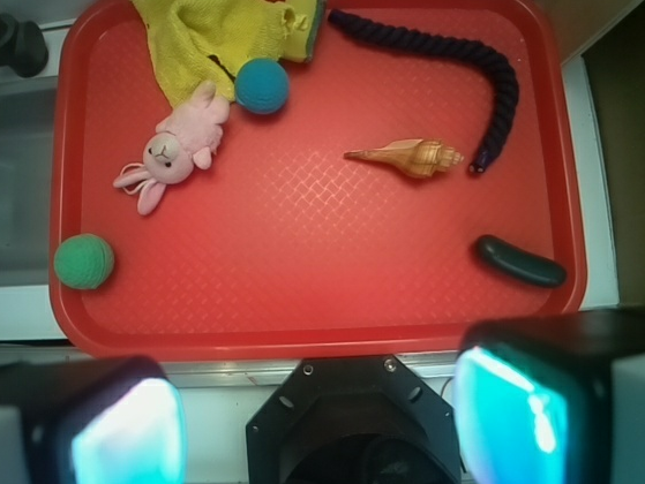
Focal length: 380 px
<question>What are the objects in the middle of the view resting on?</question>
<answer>A red plastic tray</answer>
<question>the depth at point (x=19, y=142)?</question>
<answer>30 cm</answer>
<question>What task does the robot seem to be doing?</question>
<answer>Picking up or sorting small objects</answer>
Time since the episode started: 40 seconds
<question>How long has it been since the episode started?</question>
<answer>It has been 40 seconds since the episode started.</answer>
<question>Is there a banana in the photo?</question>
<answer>No, there isn't</answer>
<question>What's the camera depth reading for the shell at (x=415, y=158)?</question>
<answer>28 cm</answer>
